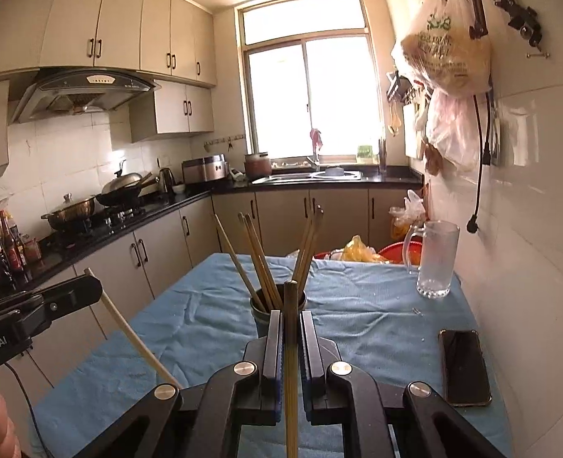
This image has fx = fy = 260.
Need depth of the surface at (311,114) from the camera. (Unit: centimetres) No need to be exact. 201
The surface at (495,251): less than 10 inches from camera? No
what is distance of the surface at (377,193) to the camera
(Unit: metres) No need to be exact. 1.44
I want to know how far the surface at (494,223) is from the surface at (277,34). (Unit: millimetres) 2311
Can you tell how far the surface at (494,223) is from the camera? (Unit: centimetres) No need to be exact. 48
